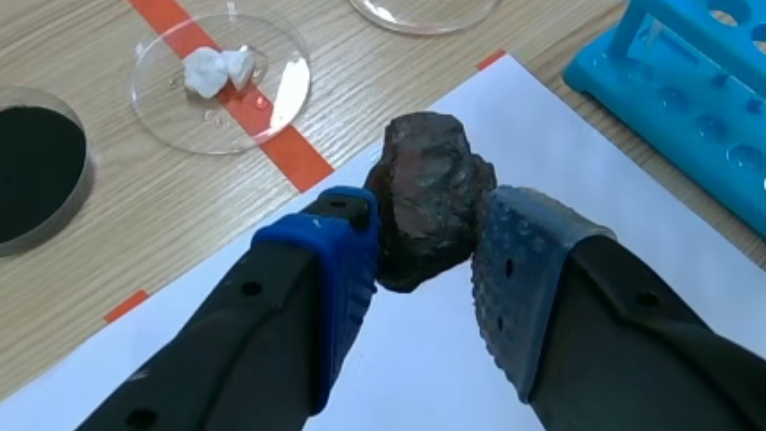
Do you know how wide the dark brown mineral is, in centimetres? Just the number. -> 2.1
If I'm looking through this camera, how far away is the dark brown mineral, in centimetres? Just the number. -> 13.3
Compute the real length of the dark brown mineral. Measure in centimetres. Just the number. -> 3.1
